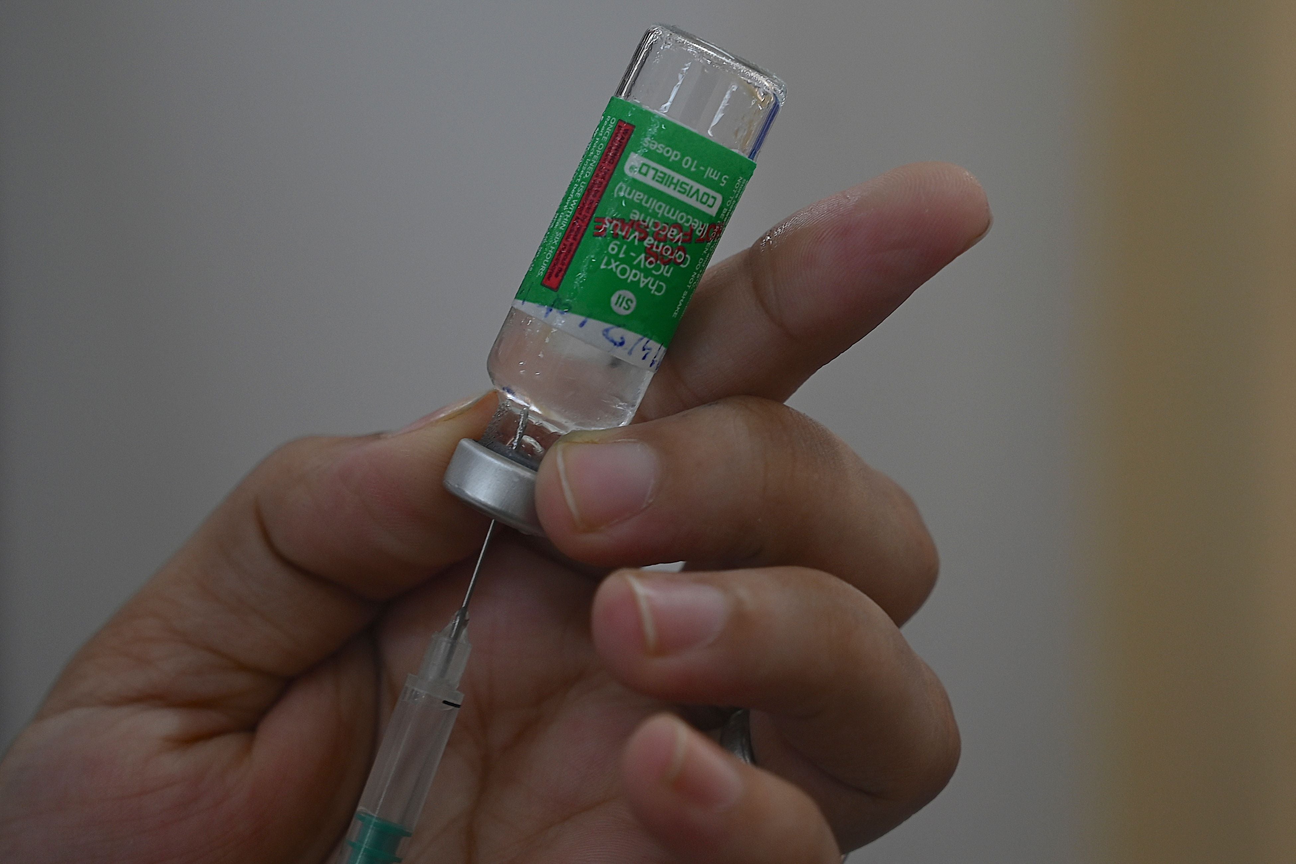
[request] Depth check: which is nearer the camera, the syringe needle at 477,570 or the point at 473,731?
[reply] The syringe needle at 477,570
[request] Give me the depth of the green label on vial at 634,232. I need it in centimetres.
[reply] 12.9 cm
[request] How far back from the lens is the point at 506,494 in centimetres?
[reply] 13.5 cm
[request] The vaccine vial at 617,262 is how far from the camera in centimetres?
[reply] 13.0 cm
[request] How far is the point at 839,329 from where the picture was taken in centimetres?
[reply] 14.2 cm
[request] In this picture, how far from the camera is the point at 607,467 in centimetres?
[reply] 13.1 cm
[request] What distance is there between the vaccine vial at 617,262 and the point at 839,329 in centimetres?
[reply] 3.0 cm
